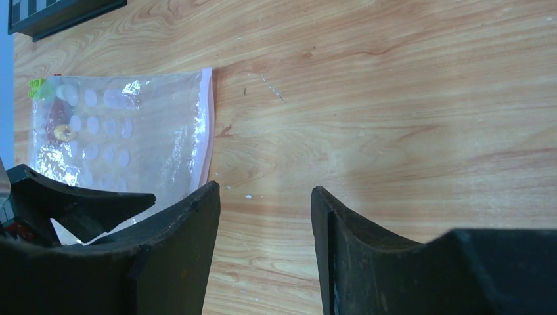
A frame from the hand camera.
Which one is farther, camera-wise: the point at (423, 58) or the point at (41, 83)? Return JSON.
=> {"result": "point at (41, 83)"}
From where this photo was taken, how far away is the bag located at (131, 138), in cm? Return JSON.
=> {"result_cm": 37.5}
Camera-to-point at (343, 277) range, in cm? Return JSON.
=> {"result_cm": 6.9}
i need the depth for the point at (104, 81)
(in cm) Return JSON.
=> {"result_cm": 40.3}
Report the depth value at the point at (209, 69). (in cm) Return JSON.
=> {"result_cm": 29.7}
Looking at this photo, what's the depth of the point at (239, 206), in cm? Return JSON.
=> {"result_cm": 27.9}
